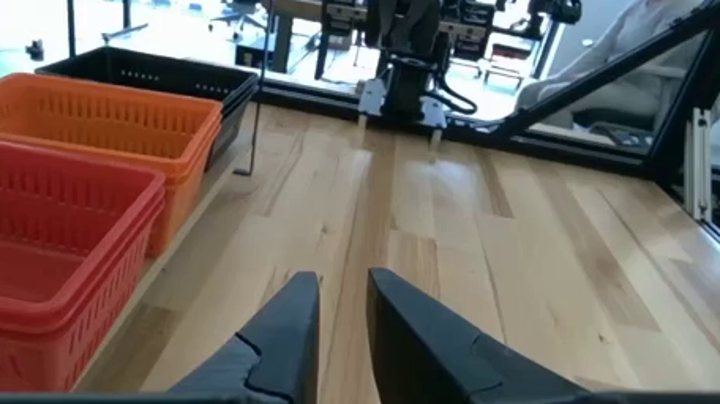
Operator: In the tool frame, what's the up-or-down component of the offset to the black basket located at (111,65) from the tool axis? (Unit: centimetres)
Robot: 1.4 centimeters up
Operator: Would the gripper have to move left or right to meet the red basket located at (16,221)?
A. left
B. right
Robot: A. left
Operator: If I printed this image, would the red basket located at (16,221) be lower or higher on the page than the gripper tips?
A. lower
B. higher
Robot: B. higher
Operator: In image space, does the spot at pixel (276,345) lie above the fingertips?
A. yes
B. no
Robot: B. no
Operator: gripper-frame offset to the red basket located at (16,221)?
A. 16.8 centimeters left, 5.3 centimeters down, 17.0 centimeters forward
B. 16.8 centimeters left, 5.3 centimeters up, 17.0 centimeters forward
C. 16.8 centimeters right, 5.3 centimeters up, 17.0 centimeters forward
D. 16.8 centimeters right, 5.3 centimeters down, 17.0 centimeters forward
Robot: A. 16.8 centimeters left, 5.3 centimeters down, 17.0 centimeters forward
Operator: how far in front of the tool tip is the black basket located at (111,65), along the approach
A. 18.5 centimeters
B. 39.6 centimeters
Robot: B. 39.6 centimeters
